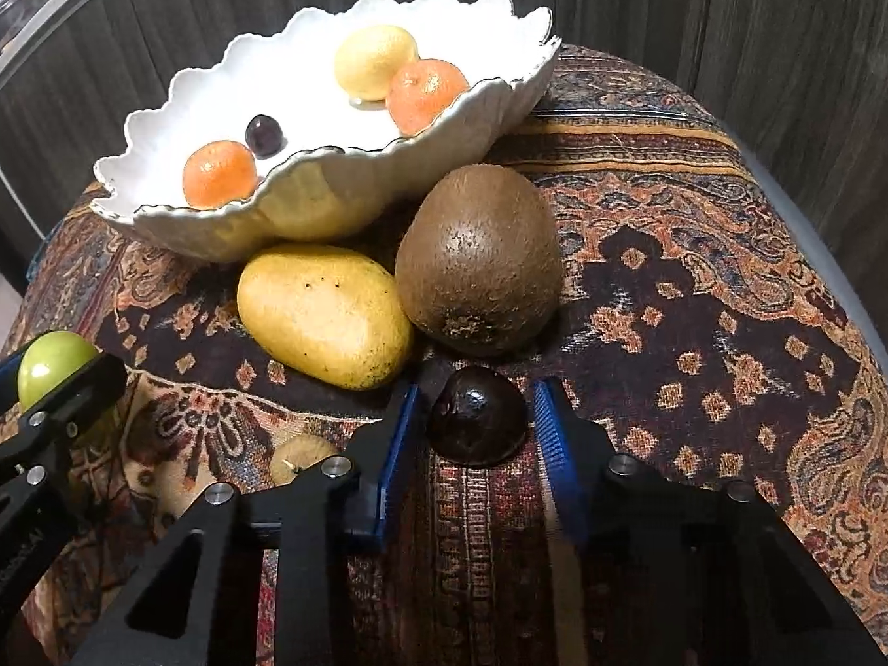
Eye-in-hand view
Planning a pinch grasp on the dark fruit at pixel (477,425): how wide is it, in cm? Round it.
Approximately 3 centimetres.
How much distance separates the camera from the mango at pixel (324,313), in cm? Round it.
Roughly 12 centimetres.
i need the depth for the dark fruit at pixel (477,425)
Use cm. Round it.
Depth: 11 centimetres.
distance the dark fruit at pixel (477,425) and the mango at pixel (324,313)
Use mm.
Around 58 millimetres.
